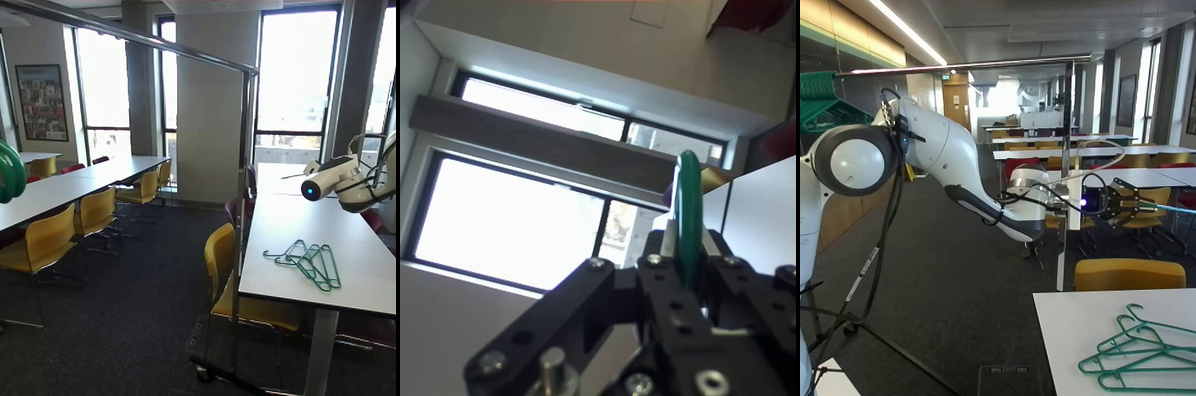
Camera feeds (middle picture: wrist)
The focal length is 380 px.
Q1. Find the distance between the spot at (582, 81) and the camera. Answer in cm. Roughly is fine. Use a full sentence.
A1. In camera coordinates, the spot at (582, 81) has a depth of 337 centimetres.

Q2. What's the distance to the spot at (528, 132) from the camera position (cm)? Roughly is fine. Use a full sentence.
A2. From the lens, the spot at (528, 132) is about 347 centimetres away.

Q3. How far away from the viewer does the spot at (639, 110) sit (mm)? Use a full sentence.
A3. The spot at (639, 110) sits 3700 millimetres from the camera.

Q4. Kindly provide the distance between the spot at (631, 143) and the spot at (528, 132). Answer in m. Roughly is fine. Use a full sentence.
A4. The segment joining the spot at (631, 143) and the spot at (528, 132) has a length of 1.09 metres.

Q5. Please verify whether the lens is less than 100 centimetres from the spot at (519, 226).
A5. no

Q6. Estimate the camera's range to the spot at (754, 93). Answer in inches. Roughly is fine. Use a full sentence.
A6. From where the picture was taken, the spot at (754, 93) is about 121 inches away.

